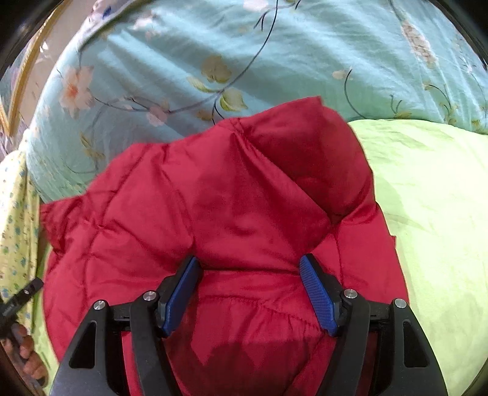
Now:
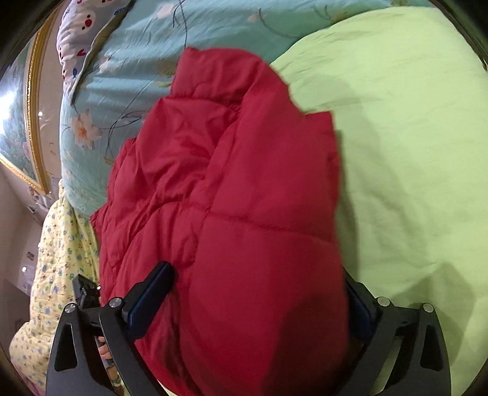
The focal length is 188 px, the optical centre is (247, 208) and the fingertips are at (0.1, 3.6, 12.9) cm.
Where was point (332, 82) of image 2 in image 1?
[387, 189]
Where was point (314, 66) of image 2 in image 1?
[374, 160]
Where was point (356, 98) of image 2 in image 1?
[405, 218]
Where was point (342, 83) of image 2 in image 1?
[396, 195]
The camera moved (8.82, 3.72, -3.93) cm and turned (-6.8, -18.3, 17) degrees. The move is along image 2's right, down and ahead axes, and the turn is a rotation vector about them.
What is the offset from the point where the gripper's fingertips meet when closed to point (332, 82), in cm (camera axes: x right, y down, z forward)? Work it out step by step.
Match in image 1: (387, 189)
Lens distortion: too large to triangulate
Estimated depth ~ 13.4 cm
Right of the camera ~ 8.0 cm
Down from the camera ~ -11.8 cm
Offset = (right, down, depth) - fingertips = (8.0, -11.8, 13.4) - (0.1, 3.6, 12.9) = (7.9, -15.4, 0.5) cm
Between the fingers? no
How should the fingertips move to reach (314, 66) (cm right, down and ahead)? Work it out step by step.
Match in image 1: (374, 160)
Lens distortion: too large to triangulate
Estimated depth ~ 15.1 cm
Right of the camera ~ 7.4 cm
Down from the camera ~ -15.4 cm
Offset = (right, down, depth) - fingertips = (7.4, -15.4, 15.1) - (0.1, 3.6, 12.9) = (7.3, -19.0, 2.2) cm
Between the fingers? no
